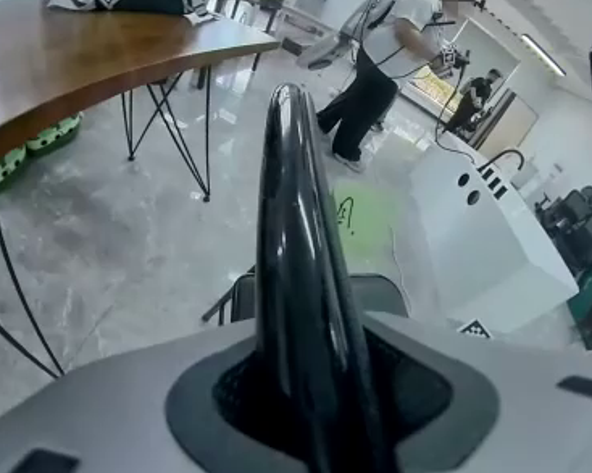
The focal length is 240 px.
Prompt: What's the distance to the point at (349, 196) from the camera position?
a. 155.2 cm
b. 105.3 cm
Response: a. 155.2 cm

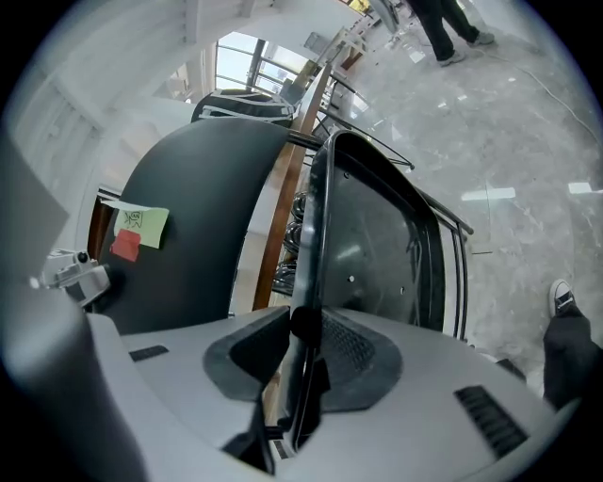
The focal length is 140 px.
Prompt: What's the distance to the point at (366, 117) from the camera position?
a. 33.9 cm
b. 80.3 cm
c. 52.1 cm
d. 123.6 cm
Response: d. 123.6 cm

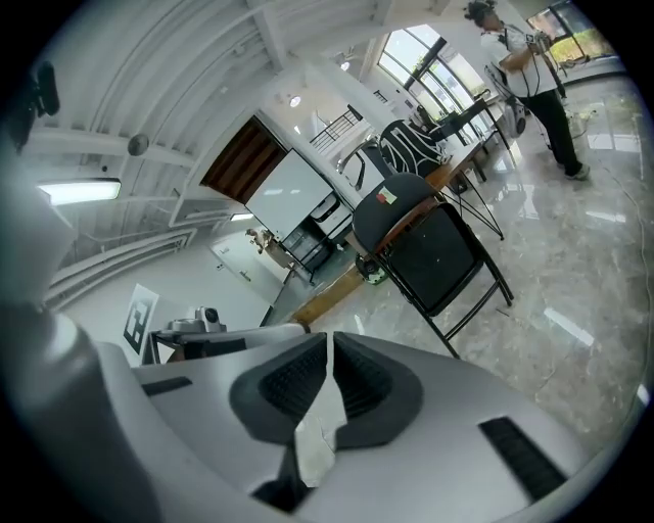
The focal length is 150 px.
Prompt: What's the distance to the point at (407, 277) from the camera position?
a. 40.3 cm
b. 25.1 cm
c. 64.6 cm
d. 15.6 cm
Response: c. 64.6 cm

